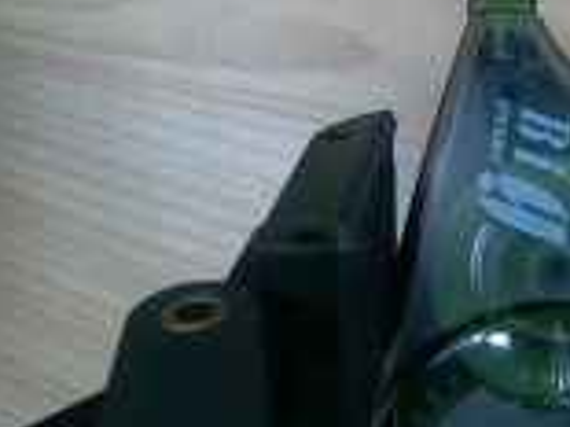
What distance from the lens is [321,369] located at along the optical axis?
74 millimetres

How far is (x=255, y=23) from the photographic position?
158mm

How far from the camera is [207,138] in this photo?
5.86 inches

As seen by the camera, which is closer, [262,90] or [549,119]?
[549,119]

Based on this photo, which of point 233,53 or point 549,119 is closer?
point 549,119

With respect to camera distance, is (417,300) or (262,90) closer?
(417,300)

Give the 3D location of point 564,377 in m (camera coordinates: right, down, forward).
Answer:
(0.026, 0.015, 0.072)

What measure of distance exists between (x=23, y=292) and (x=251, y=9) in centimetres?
6.5

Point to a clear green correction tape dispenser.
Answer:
(546, 311)

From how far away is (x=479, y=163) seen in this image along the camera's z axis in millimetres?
84

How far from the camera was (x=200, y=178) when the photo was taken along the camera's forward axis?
5.73 inches

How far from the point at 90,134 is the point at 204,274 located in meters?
0.037

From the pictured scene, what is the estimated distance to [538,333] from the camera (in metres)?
0.075

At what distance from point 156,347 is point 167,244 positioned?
0.074 metres

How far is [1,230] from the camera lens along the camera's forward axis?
150mm

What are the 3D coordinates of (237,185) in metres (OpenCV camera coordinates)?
(-0.007, -0.005, 0.143)

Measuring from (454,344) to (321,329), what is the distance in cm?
1.3

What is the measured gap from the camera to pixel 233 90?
0.152 metres
